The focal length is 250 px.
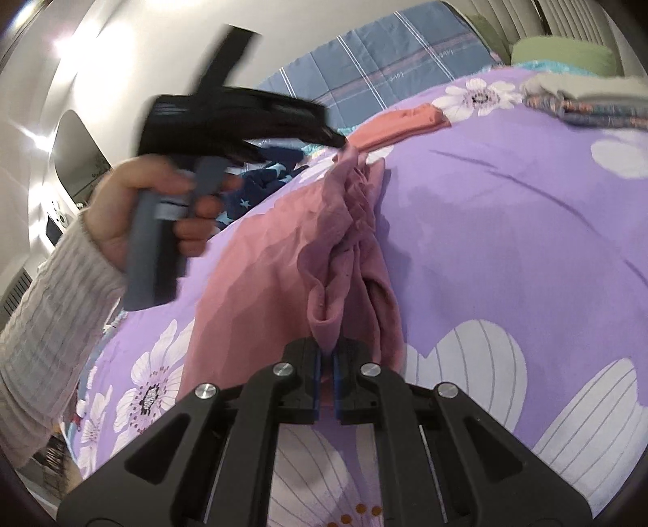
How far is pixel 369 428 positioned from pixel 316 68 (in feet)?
3.863

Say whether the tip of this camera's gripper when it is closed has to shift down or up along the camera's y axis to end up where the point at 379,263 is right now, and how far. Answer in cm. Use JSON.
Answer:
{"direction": "up", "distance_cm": 3.3}

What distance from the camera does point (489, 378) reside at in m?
0.084

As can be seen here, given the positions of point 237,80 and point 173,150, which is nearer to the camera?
point 173,150

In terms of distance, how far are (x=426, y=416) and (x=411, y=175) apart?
0.690ft

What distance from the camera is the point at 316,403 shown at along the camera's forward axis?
0.071 meters

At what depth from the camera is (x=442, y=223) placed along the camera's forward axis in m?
0.156

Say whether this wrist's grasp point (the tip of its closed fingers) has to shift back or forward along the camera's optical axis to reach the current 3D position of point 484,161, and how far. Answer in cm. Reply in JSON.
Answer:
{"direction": "forward", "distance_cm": 3.8}

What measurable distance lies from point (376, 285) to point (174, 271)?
0.130 metres

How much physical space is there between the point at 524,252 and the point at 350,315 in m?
0.103

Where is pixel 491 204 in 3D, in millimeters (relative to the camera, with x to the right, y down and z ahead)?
(110, -36, 136)

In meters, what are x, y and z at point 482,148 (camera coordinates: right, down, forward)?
(0.147, -0.101, 0.182)

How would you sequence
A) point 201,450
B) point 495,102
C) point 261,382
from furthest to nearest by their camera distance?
point 495,102
point 261,382
point 201,450

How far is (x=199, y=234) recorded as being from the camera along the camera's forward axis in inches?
6.02

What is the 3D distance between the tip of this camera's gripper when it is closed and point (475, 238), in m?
0.102

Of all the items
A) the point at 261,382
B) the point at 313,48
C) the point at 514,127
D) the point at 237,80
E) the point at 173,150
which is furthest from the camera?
the point at 237,80

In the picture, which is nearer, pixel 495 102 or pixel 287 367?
pixel 287 367

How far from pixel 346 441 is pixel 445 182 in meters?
0.197

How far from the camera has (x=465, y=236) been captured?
0.137 metres

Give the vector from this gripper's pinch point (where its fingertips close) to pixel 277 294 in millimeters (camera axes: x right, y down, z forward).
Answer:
(-28, -16, 12)

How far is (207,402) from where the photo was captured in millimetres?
61

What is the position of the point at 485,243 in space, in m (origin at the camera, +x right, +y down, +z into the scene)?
(0.094, -0.008, 0.124)

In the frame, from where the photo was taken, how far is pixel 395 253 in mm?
167

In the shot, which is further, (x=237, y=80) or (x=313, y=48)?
(x=237, y=80)

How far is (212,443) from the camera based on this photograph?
52 millimetres

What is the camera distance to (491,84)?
403 mm

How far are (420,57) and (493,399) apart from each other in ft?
3.654
